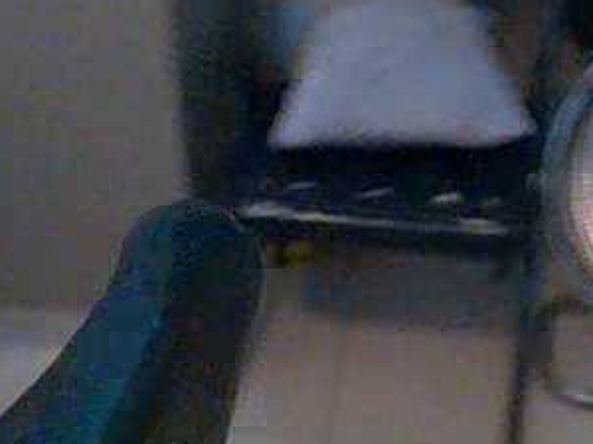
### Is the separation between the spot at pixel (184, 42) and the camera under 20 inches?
Nope

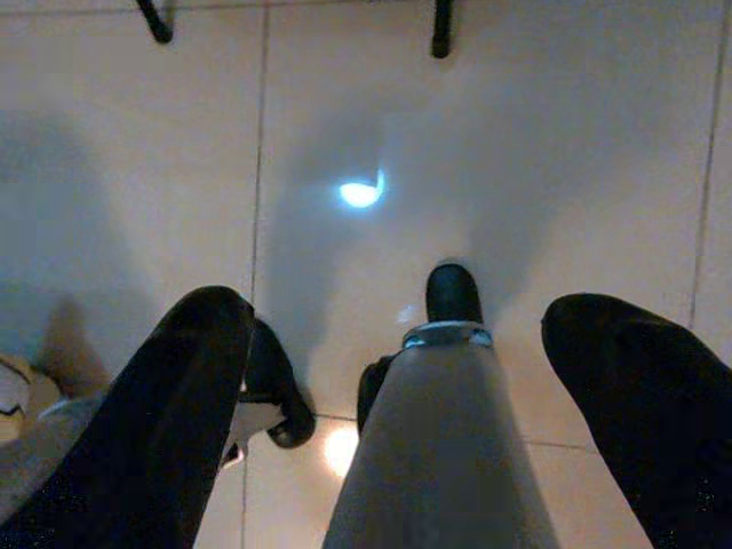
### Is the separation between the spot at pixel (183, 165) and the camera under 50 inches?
Yep

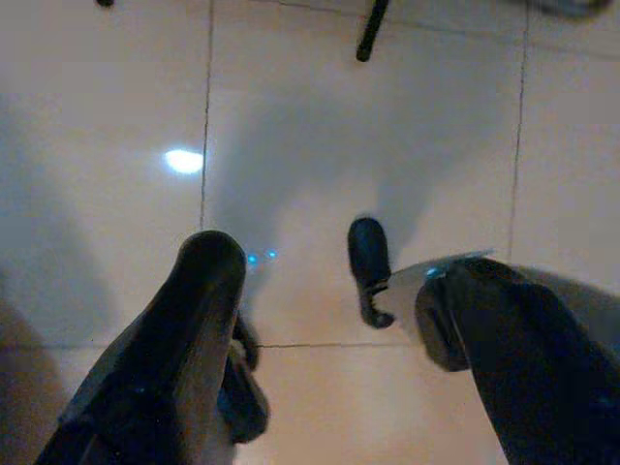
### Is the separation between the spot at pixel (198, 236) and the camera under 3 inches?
Nope

